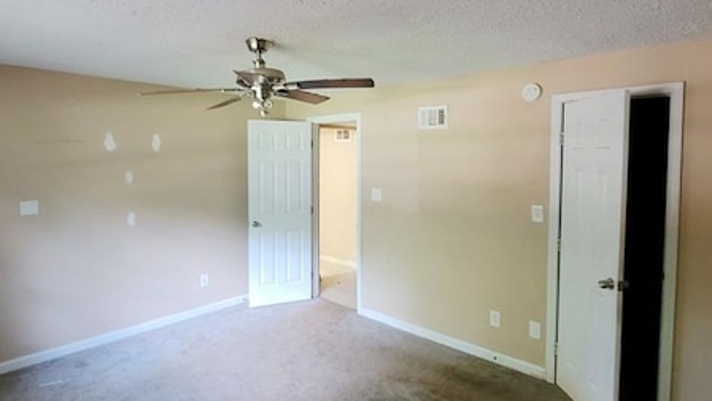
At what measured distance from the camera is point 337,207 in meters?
6.42

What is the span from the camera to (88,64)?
2.96 meters

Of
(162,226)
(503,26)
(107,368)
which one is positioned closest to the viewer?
(503,26)

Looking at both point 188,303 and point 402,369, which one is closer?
point 402,369

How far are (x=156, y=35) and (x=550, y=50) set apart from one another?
2330 mm

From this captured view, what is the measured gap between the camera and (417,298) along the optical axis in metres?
3.88

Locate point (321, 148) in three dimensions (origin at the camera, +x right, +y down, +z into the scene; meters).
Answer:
(-0.53, -0.80, 6.39)

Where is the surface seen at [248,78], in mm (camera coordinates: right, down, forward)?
(-555, -629, 2128)

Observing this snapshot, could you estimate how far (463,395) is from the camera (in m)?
2.89

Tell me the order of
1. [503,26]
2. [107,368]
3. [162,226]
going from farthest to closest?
1. [162,226]
2. [107,368]
3. [503,26]

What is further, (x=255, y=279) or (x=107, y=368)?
(x=255, y=279)

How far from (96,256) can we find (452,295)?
3.03 meters

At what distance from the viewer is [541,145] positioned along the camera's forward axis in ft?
9.87

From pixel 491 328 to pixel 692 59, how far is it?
2228 millimetres

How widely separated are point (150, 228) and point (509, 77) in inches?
132

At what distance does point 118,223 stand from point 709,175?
167 inches

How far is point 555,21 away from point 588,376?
210cm

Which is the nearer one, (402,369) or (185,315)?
(402,369)

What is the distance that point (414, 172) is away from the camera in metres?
3.80

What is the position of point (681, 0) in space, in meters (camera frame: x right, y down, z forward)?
(1.38, -0.85, 1.79)

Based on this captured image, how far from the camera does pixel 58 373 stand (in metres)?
3.09

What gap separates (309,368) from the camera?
3.23m

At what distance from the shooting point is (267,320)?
4.17 metres
